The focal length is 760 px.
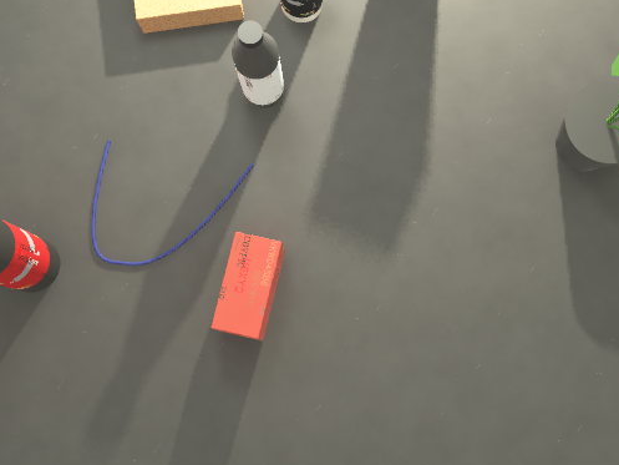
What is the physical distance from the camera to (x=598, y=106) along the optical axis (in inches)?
38.21

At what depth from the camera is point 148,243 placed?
1.057 m

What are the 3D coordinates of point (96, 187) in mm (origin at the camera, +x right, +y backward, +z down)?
(-297, -1069, -63)

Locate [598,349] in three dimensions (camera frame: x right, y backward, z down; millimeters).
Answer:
(392, -1012, 159)

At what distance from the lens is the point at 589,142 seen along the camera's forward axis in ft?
3.156

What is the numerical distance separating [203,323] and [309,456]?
227mm

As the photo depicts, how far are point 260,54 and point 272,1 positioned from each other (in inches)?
8.49

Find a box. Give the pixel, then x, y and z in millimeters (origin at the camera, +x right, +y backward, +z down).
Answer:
[248, 286], at (-78, -968, 68)

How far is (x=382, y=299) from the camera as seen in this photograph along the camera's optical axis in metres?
1.033

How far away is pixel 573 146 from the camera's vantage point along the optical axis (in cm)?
96.6

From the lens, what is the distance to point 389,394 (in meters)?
1.010

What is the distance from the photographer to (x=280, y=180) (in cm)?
106.8

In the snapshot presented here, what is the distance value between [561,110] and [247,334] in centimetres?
54.8

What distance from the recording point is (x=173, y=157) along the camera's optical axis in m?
1.078
